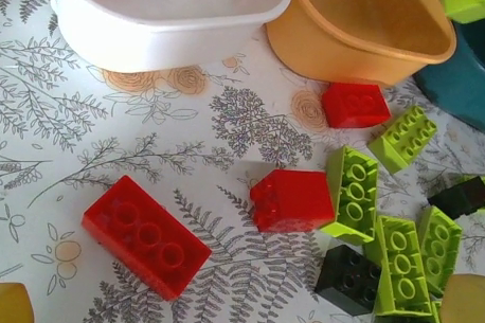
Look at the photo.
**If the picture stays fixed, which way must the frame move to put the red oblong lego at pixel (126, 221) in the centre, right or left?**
left

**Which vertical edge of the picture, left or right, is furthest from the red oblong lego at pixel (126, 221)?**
right

